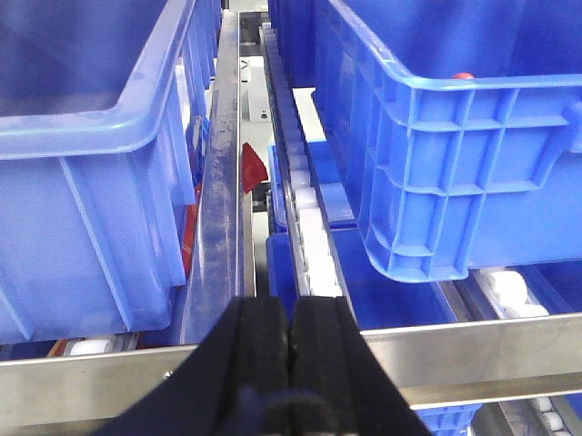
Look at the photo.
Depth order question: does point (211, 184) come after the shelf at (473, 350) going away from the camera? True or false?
True
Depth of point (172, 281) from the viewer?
Looks like 31.8cm.
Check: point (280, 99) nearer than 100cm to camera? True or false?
True
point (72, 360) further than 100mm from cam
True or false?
True
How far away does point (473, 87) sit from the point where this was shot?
Approximately 26.0cm.
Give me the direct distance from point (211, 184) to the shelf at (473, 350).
The distance is about 26.6cm.
